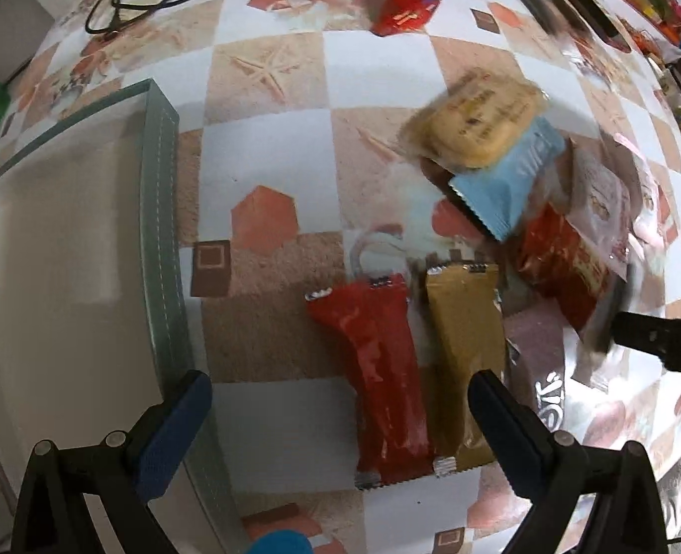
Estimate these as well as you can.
### From where this photo was taken, how far away is the point at (x=227, y=413) (mm)?
110

### What distance is the point at (x=171, y=235) from the camera at (mm)?
108

### How far apart, point to point, are the point at (x=227, y=413) and the point at (x=397, y=68) (mm)?
172

### Give the depth of the point at (x=168, y=280) relative to the camera. I need it in mm.
101

